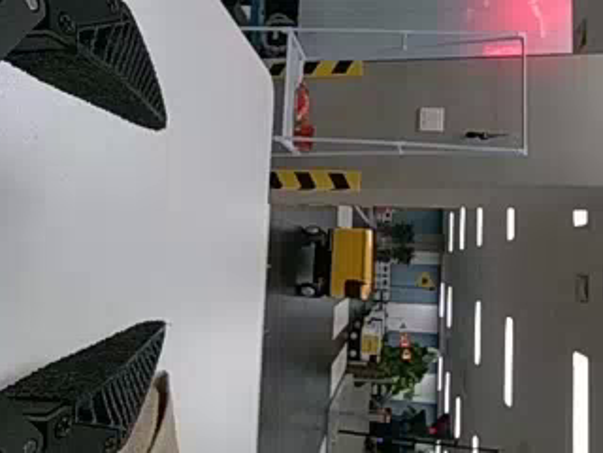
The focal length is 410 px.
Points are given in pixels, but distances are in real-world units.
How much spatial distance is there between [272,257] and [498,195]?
1866 millimetres

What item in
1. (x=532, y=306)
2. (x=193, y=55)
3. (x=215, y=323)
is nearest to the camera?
(x=193, y=55)

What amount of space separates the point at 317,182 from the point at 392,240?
36.196 ft

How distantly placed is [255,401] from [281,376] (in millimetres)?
3413

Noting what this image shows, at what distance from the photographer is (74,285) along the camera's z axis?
0.928 ft

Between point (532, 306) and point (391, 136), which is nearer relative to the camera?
point (391, 136)

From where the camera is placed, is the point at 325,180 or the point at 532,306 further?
the point at 532,306

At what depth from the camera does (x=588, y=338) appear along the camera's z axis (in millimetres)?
3502

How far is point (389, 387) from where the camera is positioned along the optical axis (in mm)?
8989

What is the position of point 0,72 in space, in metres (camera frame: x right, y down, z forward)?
(-0.165, -0.084, 0.231)

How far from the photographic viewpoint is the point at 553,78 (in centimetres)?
200.0

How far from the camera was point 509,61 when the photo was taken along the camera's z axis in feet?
6.749

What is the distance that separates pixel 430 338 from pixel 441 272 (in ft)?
6.810

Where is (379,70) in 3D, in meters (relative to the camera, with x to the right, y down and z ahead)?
(0.434, -0.860, 2.227)

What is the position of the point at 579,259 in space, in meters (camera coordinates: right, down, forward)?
(2.665, 0.317, 3.741)

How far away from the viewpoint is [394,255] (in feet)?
42.231

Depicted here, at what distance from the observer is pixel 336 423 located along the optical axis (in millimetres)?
6768

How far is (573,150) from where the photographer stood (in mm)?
1938

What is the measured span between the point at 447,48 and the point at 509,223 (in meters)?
4.881

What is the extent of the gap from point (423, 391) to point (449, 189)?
37.577 ft

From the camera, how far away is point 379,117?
2197 millimetres

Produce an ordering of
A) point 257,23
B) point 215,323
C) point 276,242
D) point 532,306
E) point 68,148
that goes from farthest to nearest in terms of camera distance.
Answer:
point 532,306 → point 276,242 → point 257,23 → point 215,323 → point 68,148

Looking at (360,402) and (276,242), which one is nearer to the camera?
(276,242)
